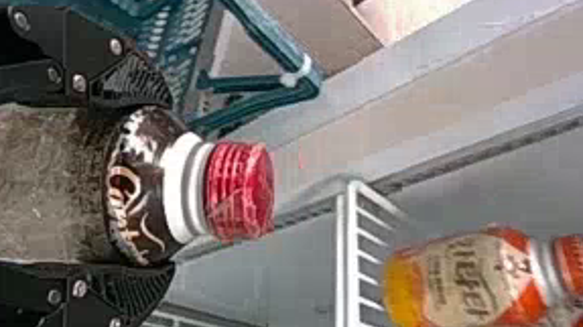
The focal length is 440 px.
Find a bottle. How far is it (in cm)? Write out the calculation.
Pixel: (482, 279)
Endpoints: (485, 230), (496, 323)
Size in pixels = sqrt((496 - 485)^2 + (323 - 230)^2) = 94 px
Actual size ≈ 5.6 cm
Distance from the camera = focal length * actual size / size in pixels = 440 * 5.6 / 94 = 26.2 cm
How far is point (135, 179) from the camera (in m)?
0.138
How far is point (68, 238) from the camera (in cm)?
14.2
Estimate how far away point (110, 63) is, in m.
0.140
